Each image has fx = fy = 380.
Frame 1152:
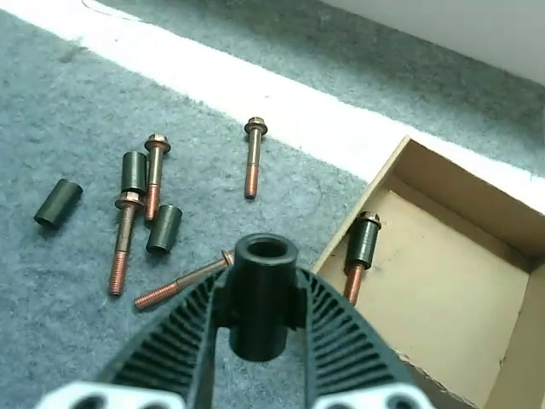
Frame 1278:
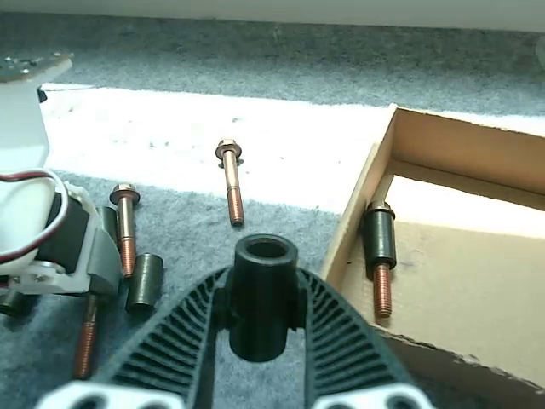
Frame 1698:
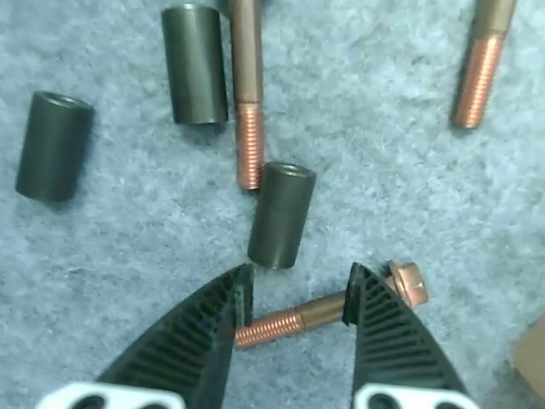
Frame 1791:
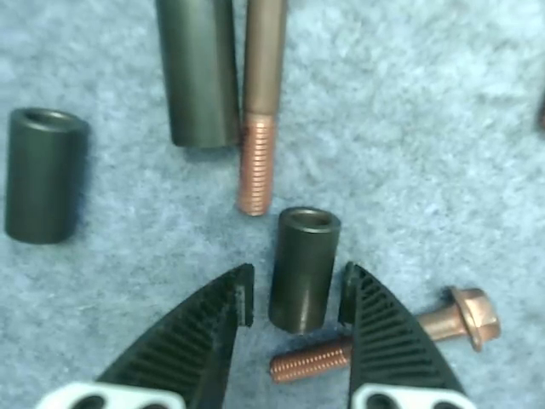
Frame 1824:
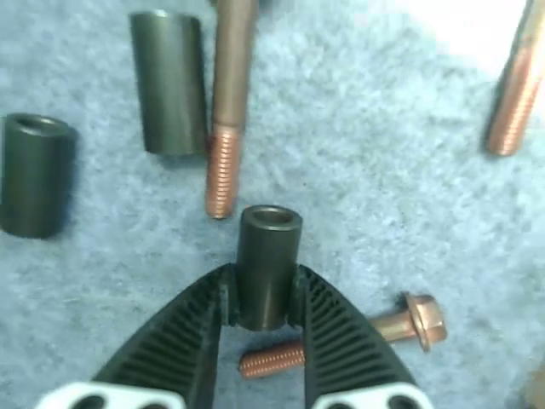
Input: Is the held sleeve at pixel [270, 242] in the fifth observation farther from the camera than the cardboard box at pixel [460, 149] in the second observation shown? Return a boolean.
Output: false
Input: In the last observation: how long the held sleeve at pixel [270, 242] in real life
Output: 4 cm
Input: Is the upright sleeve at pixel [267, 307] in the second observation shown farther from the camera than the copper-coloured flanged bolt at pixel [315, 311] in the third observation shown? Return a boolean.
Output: false
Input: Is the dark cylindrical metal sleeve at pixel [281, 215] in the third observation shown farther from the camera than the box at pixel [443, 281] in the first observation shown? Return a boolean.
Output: false
